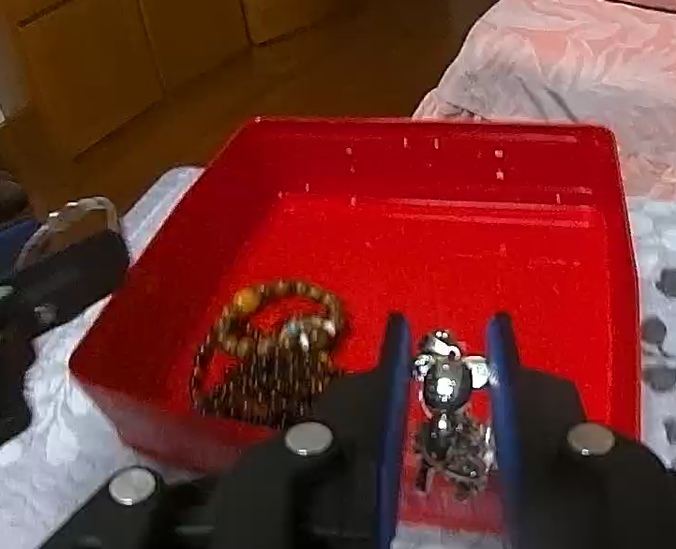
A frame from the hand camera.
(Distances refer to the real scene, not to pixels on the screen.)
1. What's the spatial distance between the point at column 613, row 192 and the point at column 397, row 390? Tell me briefly.
Around 255 mm.
2. What is the distance between the camera and the point at column 2, row 32? Tell me briefly.
Roughly 1272 mm.
3. how far the point at column 321, row 38 from the point at column 2, row 32
Tell me briefly.
About 1078 mm, straight-line.
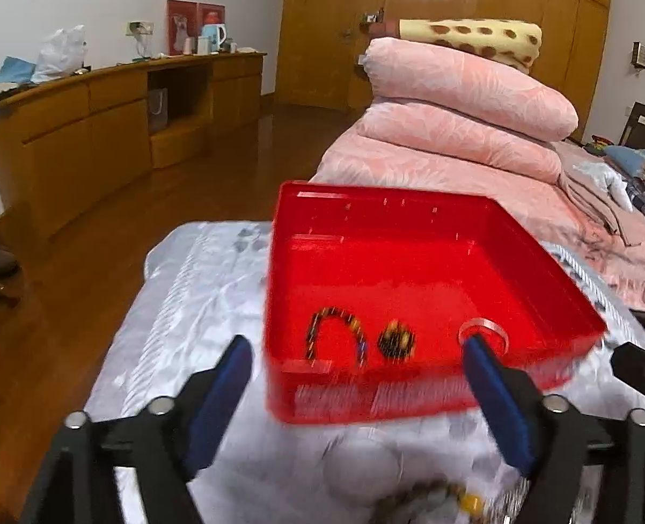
4. What's the spatial distance between the point at column 427, row 417 and the point at column 511, row 53? Tell me briefly.
Around 974 mm.
5. What is the distance between the camera and the point at column 562, row 320? Tell me briefly.
Roughly 229 mm.
6. how far the point at column 234, row 480 from the point at column 373, row 295
Tell me briefly.
About 201 mm, straight-line.
